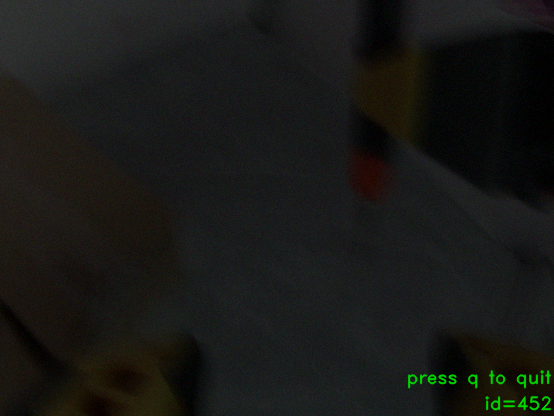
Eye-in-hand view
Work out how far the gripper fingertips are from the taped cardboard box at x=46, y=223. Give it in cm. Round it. 20 cm.
